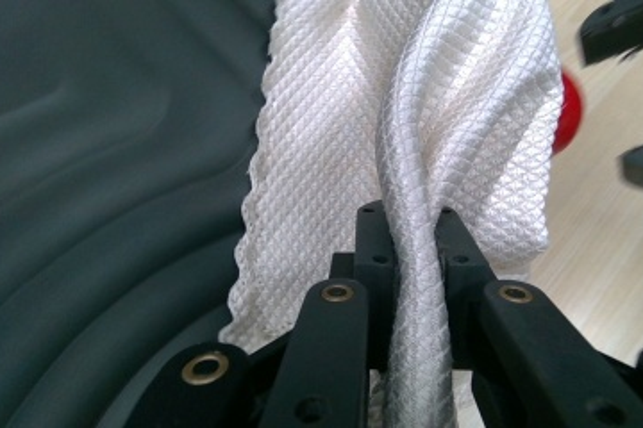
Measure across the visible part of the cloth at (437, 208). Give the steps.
True size ~ 11.3 cm
Edges: (251, 177), (545, 227)
Apparent size = sqrt((545 - 251)**2 + (227 - 177)**2) = 298 px
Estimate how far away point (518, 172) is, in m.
0.125
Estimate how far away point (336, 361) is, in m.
0.055
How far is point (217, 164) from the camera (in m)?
0.171
